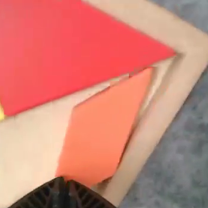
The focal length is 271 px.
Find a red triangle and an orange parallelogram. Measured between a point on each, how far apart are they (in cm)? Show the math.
Red triangle: pixel (56, 48), depth ≈ 10.7 cm
Orange parallelogram: pixel (102, 131), depth ≈ 12.3 cm
Difference in the image plane ≈ 3.8 cm
Depth difference = 12.3 - 10.7 = 1.6 cm
Straight-line distance = √(difference in the image plane² + depth difference²) = √(3.8² + 1.6²) = 4.1 cm
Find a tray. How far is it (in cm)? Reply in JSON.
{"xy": [189, 77], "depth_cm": 11.2}
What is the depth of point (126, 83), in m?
0.114
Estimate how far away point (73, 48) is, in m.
0.107
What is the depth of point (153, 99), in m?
0.120
